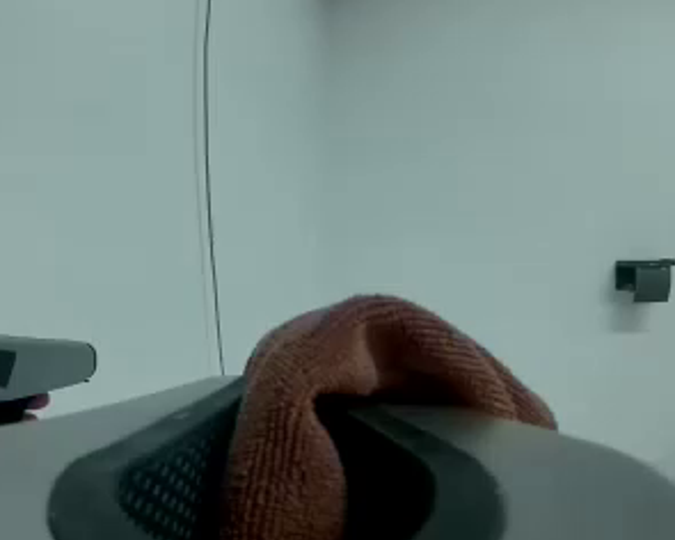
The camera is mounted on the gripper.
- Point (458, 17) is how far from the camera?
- About 114.7 cm.
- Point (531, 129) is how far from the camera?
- About 111.1 cm.
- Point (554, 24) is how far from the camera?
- About 103.5 cm.
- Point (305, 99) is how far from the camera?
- About 113.8 cm.
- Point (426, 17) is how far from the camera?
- About 118.5 cm.
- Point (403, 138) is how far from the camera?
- About 125.7 cm.
